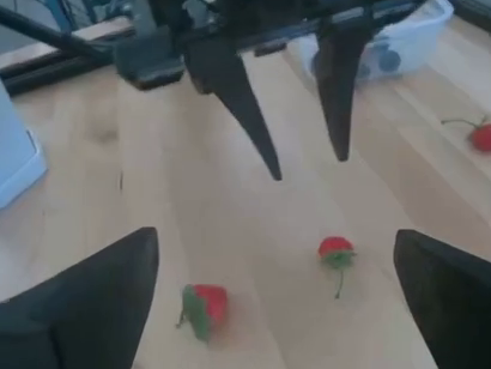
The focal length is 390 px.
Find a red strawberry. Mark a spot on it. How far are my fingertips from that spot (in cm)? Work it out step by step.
Where the fingertips would meet: pixel (277, 256), depth ≈ 10.9 cm
Red strawberry: pixel (204, 296), depth ≈ 27.4 cm
Ahead = object depth − fingertip depth = 27.4 − 10.9 = 16.5 cm
Right of the fingertips ≈ -3.6 cm
Down from the fingertips ≈ 5.6 cm
Distance = √(ahead² + right² + down²) = √(16.5² + (-3.6)² + 5.6²) = 17.8 cm
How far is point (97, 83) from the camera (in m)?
0.59
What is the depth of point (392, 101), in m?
0.43
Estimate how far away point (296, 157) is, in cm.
39.9
